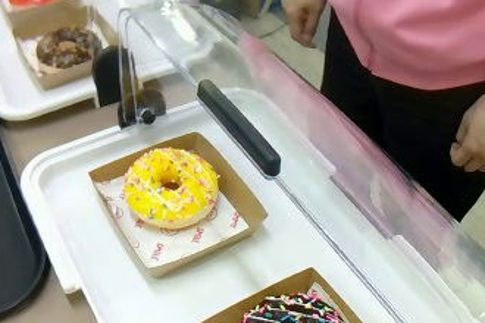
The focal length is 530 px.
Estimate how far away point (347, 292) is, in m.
0.48
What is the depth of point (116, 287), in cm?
47.2
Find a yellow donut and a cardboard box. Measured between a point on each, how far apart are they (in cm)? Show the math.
Yellow donut: pixel (171, 185), depth ≈ 53.3 cm
Cardboard box: pixel (232, 187), depth ≈ 54.0 cm
Offset across the image ≈ 6.2 cm
Depth offset = 54.0 - 53.3 = 0.7 cm
Straight-line distance = √(offset across the image² + depth offset²) = √(6.2² + 0.7²) = 6.2 cm
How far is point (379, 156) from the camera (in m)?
0.40
